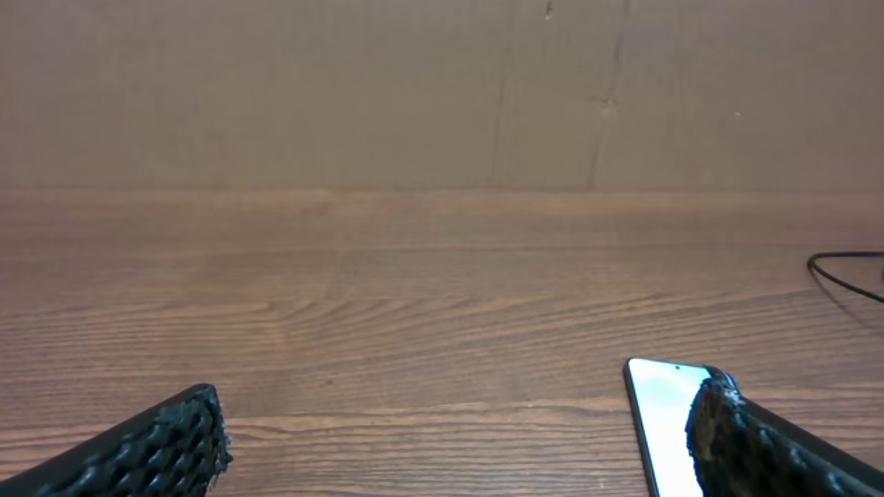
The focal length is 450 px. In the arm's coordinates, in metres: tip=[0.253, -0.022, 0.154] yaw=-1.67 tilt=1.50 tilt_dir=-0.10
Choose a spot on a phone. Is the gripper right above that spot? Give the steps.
Phone: pixel (665, 381)
Where the gripper would land: below the image
Gap right in the image ≈ 0.172 m
Gap up in the image ≈ 0.166 m
Image right, in the arm's axes = (cos(yaw), sin(yaw)) = (cos(-1.67), sin(-1.67)) = (-0.099, -0.995)
Image up, in the arm's axes = (-sin(yaw), cos(yaw)) = (0.995, -0.099)
Move = gap right × image right + gap up × image up = 0.172 × (-0.099, -0.995) + 0.166 × (0.995, -0.099) = (0.148, -0.188) m
Target = tip + move = (0.253, -0.022) + (0.148, -0.188) = (0.401, -0.210) m
Length of the move = √(0.148² + (-0.188)²) = 0.239 m
Lined up (within 0.02 m)? 0.239 ≥ 0.02, so no
